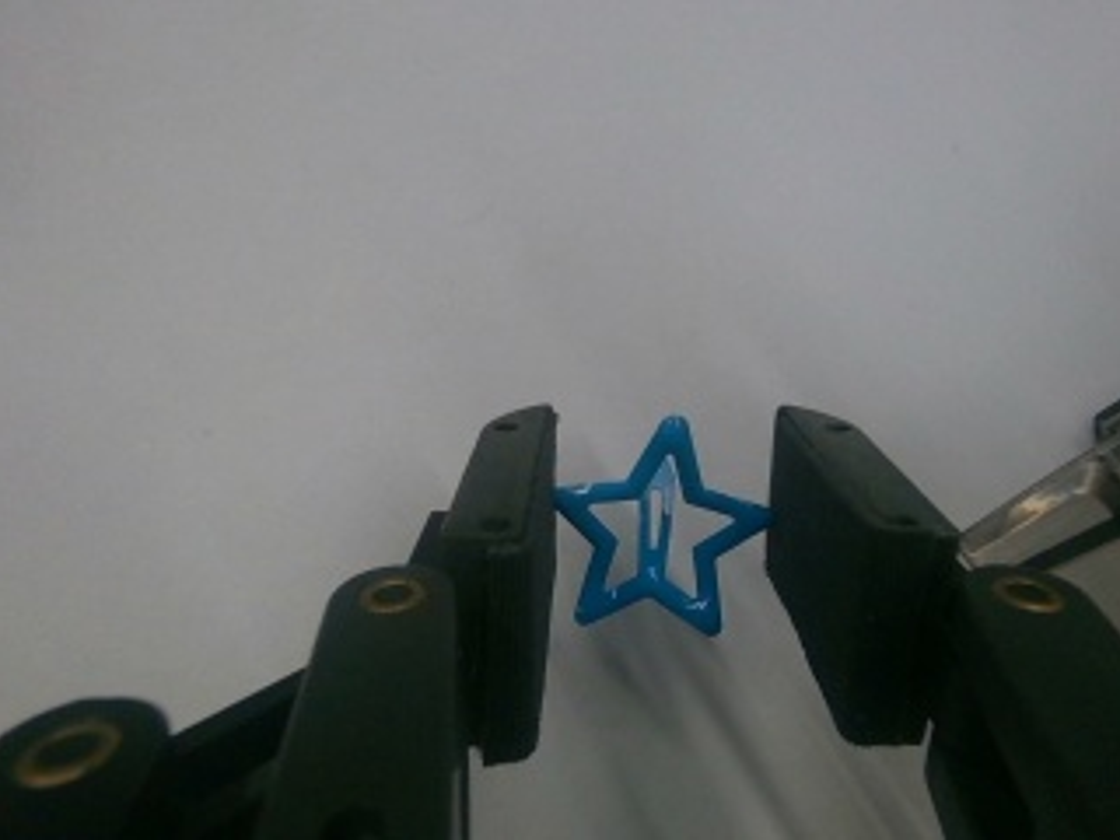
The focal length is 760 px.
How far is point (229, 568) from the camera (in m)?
0.124
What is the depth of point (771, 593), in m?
0.122
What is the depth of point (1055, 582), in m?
0.069
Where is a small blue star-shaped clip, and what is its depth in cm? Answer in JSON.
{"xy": [663, 470], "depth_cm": 10.4}
